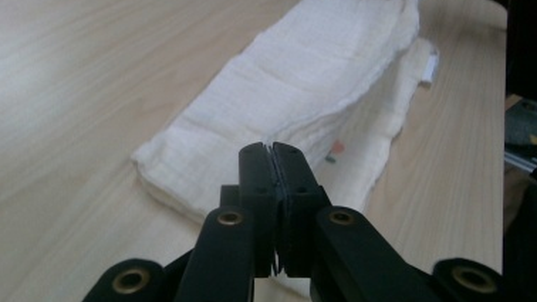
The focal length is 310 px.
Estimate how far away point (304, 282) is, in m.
0.162
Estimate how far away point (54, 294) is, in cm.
14.5
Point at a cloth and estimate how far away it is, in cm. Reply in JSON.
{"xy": [304, 94], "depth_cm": 23.3}
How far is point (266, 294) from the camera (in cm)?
15.7
